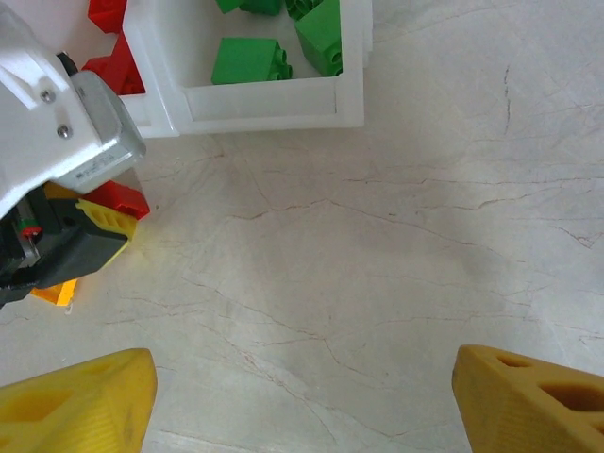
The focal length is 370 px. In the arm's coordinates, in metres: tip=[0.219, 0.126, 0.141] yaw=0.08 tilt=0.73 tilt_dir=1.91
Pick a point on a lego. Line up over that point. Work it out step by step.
Lego: at (246, 60)
Going straight down, the gripper lands at: (355, 340)
Error right in the image ~ -0.055 m
Error up in the image ~ 0.170 m
Image right, in the arm's axes = (cos(yaw), sin(yaw)) = (cos(0.08), sin(0.08)) = (0.997, 0.080)
Image up, in the arm's axes = (-sin(yaw), cos(yaw)) = (-0.080, 0.997)
Move = error right * image right + error up * image up = -0.055 * (0.997, 0.080) + 0.170 * (-0.080, 0.997) = (-0.068, 0.165) m
Goal = tip + move = (0.219, 0.126) + (-0.068, 0.165) = (0.151, 0.291) m
Distance to move = sqrt((-0.068)**2 + 0.165**2) = 0.178 m
Lined up already (within 0.02 m)? 0.178 >= 0.02, so no
